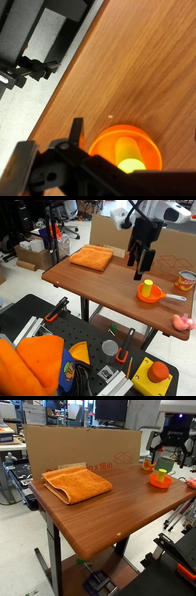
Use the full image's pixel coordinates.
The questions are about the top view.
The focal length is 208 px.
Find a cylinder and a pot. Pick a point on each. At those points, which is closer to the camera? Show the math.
Cylinder: pixel (129, 154), depth ≈ 20.4 cm
Pot: pixel (103, 141), depth ≈ 27.2 cm
Compare the depths: 20.4 < 27.2
Answer: cylinder
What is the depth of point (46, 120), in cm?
27.4
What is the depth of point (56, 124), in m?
0.274
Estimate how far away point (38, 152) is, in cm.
11.1
